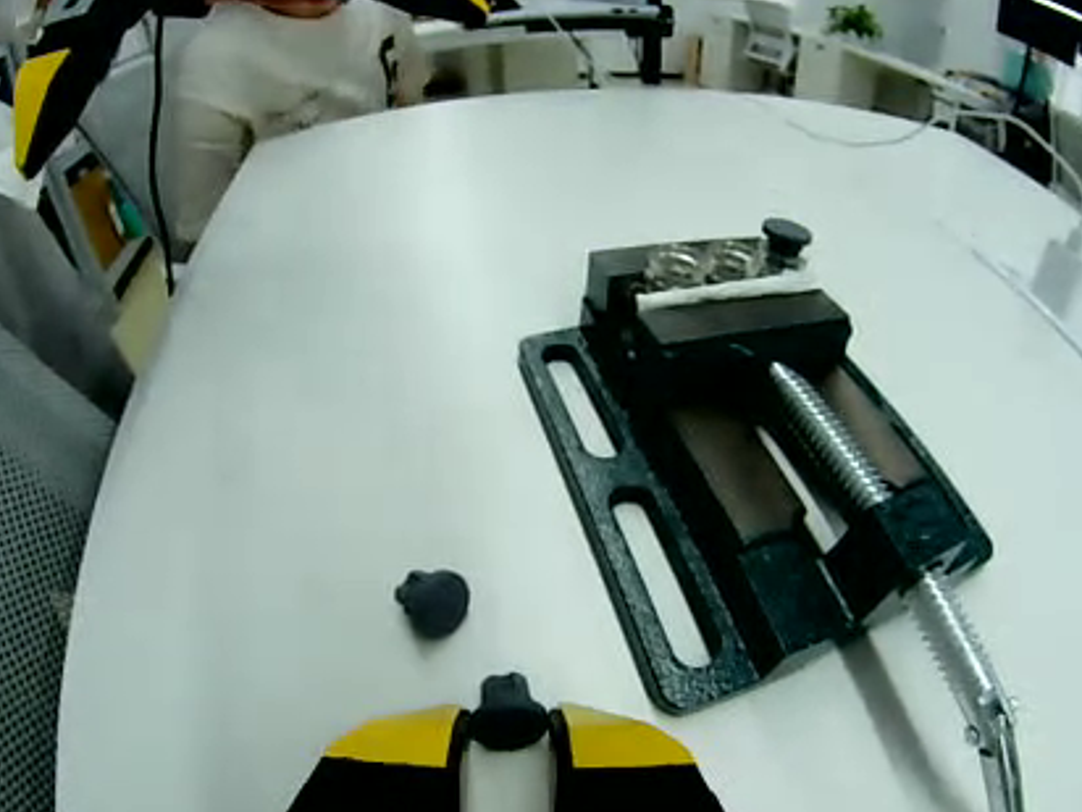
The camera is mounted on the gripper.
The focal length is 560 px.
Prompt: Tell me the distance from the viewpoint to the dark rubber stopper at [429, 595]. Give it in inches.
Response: That's 5.5 inches.

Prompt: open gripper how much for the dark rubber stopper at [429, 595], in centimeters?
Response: Just about 1.7 centimeters.

